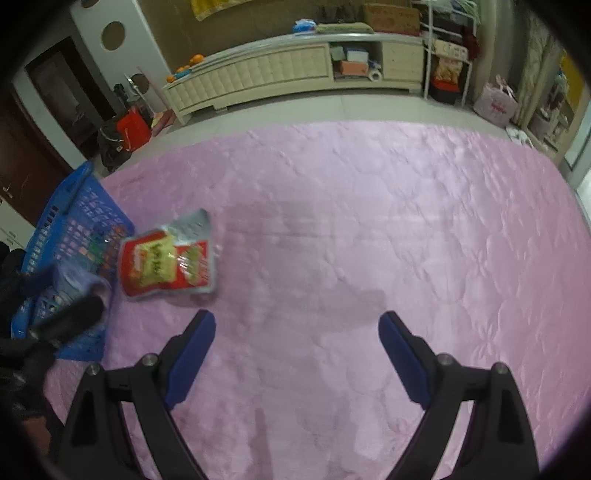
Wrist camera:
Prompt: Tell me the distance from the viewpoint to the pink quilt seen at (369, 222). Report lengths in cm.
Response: 21.9

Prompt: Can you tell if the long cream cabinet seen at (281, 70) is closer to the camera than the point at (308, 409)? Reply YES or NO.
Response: NO

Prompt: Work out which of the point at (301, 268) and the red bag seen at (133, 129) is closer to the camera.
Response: point at (301, 268)

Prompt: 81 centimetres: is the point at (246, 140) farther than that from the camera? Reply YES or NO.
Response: NO

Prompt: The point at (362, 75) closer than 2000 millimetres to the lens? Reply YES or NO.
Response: YES

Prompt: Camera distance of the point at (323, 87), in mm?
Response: 1140

